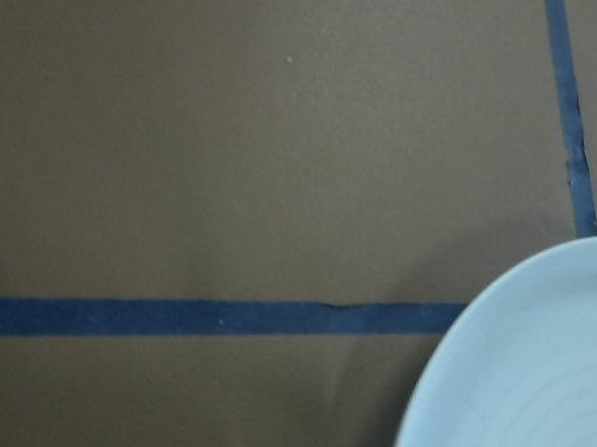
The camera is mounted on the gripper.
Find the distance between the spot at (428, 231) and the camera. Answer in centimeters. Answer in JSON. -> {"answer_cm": 20.2}
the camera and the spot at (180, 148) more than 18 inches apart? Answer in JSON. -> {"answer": false}
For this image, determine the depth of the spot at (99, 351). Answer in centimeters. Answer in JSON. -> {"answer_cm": 16.4}
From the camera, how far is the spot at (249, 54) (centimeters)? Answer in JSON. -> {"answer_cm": 19.7}
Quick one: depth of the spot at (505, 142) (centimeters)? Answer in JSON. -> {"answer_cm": 22.0}
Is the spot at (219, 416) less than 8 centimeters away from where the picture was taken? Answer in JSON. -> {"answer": false}
